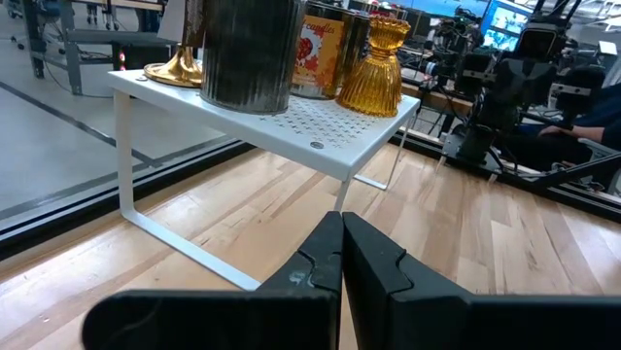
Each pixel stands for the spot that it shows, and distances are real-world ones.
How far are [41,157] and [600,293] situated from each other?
8.452 feet

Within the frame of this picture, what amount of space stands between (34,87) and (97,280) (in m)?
3.668

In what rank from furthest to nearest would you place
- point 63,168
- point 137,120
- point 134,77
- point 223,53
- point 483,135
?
point 137,120, point 63,168, point 483,135, point 134,77, point 223,53

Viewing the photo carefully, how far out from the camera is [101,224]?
32.9 cm

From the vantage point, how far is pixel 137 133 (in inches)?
98.45

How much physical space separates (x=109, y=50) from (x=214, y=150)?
356.1 centimetres

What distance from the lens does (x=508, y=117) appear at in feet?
2.039

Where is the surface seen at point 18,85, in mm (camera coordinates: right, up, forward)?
(-2674, 825, 2882)

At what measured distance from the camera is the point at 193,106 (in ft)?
0.803

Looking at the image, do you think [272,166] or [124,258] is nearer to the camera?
[124,258]

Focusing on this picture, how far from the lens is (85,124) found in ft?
8.091

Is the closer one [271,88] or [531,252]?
[271,88]

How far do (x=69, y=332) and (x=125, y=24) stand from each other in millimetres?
4075

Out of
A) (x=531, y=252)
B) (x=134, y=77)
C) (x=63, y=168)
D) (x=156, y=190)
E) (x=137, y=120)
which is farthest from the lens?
(x=137, y=120)

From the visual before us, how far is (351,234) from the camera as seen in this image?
0.284 feet

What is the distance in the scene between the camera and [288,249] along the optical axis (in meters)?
0.353

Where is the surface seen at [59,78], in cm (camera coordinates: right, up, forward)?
(-247.5, 95.5, 309.6)

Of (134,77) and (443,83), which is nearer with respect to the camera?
(134,77)

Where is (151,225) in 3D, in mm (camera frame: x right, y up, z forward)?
(-173, -54, 341)

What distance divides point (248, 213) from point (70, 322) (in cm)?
20.5

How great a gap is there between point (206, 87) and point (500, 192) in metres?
0.608

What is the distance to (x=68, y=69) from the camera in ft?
9.309

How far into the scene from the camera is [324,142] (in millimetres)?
231
